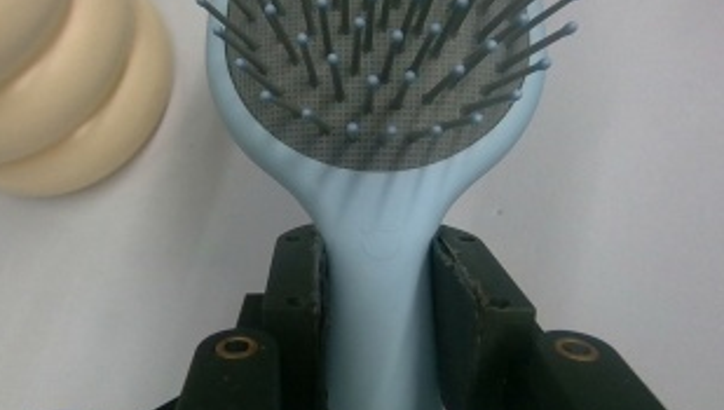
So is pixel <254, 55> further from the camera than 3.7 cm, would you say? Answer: Yep
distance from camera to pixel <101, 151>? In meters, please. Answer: Approximately 0.185 m
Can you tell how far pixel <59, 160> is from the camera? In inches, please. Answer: Approximately 7.0 in
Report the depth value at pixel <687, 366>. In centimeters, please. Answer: Approximately 16.9 cm
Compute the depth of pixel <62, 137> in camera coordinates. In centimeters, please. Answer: Approximately 17.0 cm
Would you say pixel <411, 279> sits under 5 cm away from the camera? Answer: Nope
